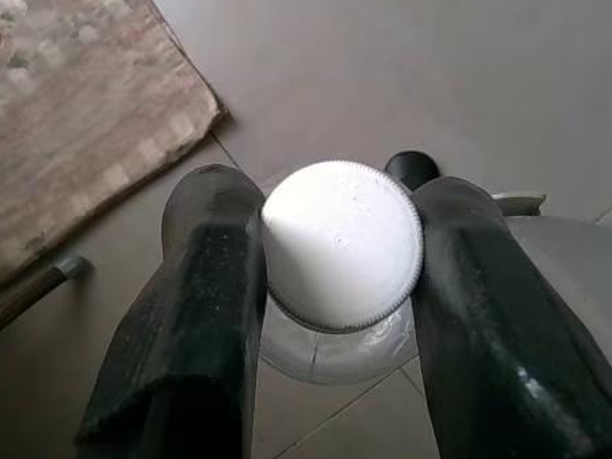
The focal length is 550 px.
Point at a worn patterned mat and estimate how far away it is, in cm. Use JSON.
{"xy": [26, 105], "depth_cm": 67.6}
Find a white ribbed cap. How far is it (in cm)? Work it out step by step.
Location: (342, 243)
Opposite edges: (336, 161), (351, 332)
Size in pixels = sqrt((351 - 336)^2 + (332 - 161)^2) = 172 px
True size: about 2.7 cm
Distance = focal length * true size / size in pixels = 550 * 2.7 / 172 = 8.6 cm
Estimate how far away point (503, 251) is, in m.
0.073
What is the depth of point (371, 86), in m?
0.643
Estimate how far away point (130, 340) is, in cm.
6.0
